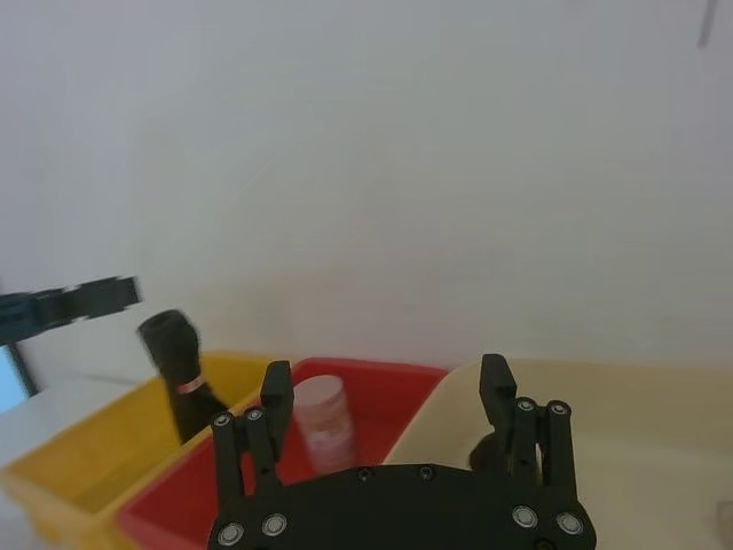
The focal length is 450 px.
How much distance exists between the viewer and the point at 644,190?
0.313m

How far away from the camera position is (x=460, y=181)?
377mm

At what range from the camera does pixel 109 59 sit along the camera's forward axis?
19.83 inches

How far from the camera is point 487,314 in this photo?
413mm

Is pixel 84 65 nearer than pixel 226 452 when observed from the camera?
No

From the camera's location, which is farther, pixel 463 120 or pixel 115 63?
pixel 115 63

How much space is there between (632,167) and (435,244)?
0.166 m

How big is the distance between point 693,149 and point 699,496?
0.248 metres

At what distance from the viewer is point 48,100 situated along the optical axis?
1.900ft

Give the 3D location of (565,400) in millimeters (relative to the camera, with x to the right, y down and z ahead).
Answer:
(173, 110, 393)

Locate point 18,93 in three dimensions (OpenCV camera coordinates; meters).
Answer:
(-0.472, -0.246, 0.602)

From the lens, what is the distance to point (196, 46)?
0.445 meters

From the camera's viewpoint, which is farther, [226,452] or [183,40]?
[183,40]

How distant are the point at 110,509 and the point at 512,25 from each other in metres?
0.455

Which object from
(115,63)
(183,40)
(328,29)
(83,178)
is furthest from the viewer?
(83,178)

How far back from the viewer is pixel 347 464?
1.374ft

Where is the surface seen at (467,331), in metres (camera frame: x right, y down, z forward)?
(0.095, 0.054, 0.430)

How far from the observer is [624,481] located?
35.1 cm

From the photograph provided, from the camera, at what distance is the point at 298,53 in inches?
15.81

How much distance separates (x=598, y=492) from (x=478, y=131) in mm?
297

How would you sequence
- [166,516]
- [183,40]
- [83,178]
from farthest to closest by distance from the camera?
[83,178]
[183,40]
[166,516]

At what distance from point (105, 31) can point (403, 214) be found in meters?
0.393

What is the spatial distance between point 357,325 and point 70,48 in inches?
18.46
